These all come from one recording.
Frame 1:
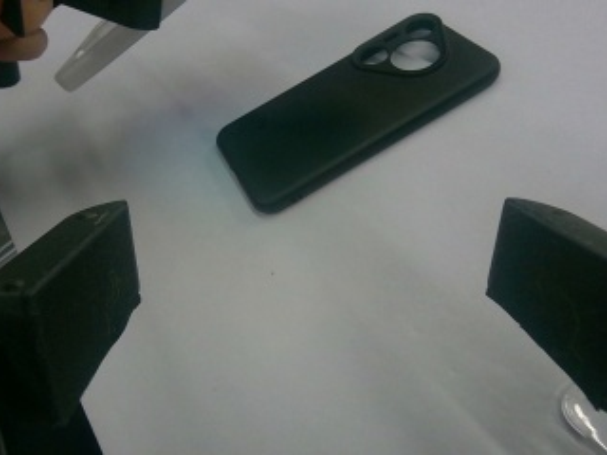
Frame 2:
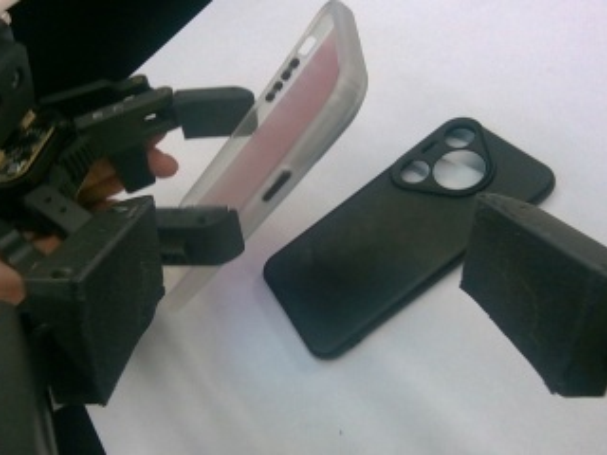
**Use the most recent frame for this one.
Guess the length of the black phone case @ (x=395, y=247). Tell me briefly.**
Roughly 160 millimetres.

